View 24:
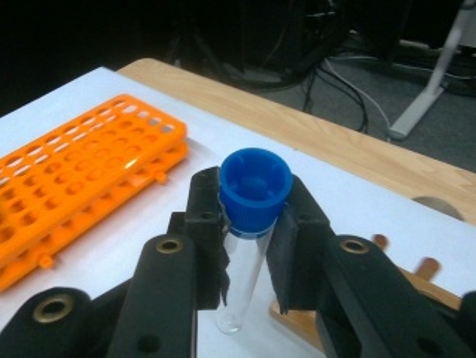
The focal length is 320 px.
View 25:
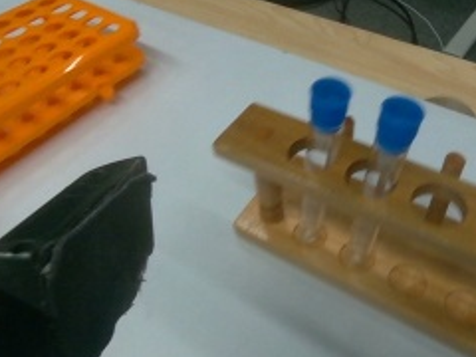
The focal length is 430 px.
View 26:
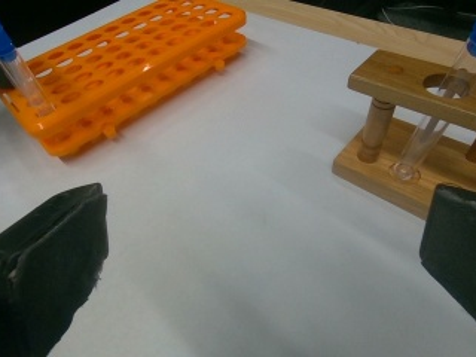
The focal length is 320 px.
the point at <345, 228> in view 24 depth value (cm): 30.7
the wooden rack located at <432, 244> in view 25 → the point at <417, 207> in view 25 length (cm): 1.6
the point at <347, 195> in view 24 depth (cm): 33.4
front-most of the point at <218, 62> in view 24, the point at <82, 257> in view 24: point at <82, 257> in view 24
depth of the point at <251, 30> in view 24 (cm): 148.5
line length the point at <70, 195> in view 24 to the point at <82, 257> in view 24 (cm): 6.0
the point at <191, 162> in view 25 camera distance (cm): 32.2
